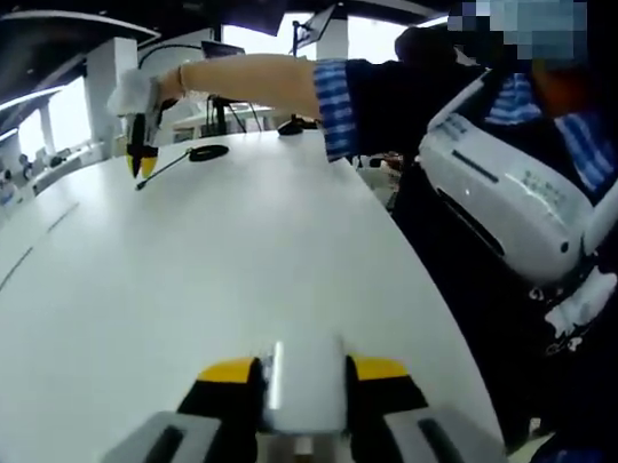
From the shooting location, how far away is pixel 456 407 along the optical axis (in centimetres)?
8.7

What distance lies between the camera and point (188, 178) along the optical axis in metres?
0.381

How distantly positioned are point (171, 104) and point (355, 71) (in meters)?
0.313

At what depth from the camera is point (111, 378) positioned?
3.59 inches

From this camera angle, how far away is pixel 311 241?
22.0 centimetres

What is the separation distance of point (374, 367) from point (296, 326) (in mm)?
63

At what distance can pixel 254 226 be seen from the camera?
0.789 ft

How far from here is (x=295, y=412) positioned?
2.88 inches

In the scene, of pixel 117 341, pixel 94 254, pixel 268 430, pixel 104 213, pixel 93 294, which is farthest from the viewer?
pixel 104 213

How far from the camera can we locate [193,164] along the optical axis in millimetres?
465

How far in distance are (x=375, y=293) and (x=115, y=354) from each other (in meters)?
0.192

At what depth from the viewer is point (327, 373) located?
0.291ft

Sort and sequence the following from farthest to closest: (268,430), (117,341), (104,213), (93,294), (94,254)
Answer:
1. (104,213)
2. (94,254)
3. (93,294)
4. (117,341)
5. (268,430)

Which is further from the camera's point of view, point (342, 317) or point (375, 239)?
point (375, 239)

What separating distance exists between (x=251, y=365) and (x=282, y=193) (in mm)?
242

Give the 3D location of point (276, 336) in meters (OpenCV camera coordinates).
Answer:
(-0.019, 0.064, 0.135)

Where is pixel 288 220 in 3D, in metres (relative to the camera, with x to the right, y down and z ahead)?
(-0.021, -0.012, 0.252)

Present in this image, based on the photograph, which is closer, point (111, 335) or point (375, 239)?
point (111, 335)

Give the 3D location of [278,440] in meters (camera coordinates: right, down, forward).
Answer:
(-0.013, 0.096, 0.079)

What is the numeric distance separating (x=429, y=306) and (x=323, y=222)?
136 millimetres

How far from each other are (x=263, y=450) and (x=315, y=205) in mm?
247

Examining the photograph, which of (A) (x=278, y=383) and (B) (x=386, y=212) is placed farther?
(B) (x=386, y=212)

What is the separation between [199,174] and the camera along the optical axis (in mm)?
397
